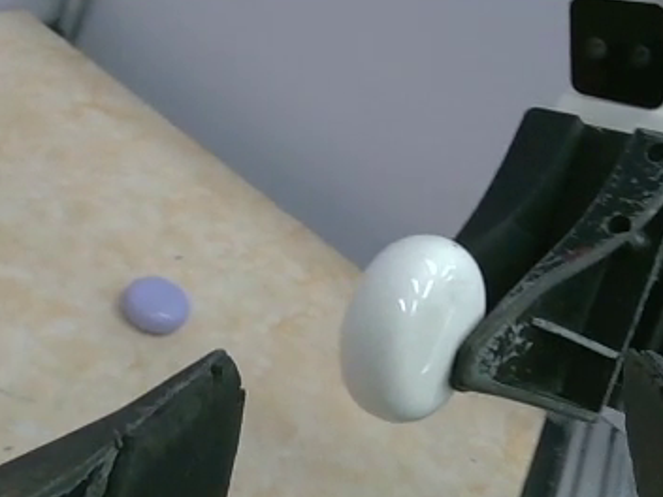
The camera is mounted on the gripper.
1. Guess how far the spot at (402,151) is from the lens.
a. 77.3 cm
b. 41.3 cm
a.
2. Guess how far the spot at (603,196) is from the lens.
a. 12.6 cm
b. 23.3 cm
b.
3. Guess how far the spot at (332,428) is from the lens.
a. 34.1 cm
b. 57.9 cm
b.
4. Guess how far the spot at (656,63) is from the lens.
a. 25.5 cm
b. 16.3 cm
a.
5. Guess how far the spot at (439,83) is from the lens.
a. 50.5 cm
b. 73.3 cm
b.
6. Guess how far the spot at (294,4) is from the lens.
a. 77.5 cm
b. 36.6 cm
a.
